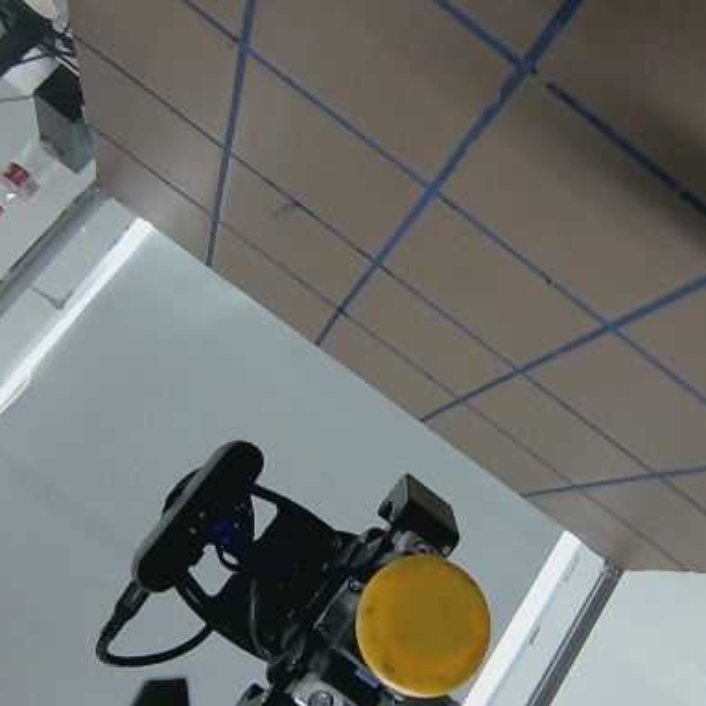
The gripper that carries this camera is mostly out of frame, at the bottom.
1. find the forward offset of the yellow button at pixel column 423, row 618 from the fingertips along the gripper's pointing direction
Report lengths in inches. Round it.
4 inches in the pointing direction.
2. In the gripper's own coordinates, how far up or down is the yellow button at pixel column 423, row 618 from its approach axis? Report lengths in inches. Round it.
It's 1 inch down in the gripper's frame.
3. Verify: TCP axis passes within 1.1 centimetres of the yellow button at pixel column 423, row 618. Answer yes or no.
no
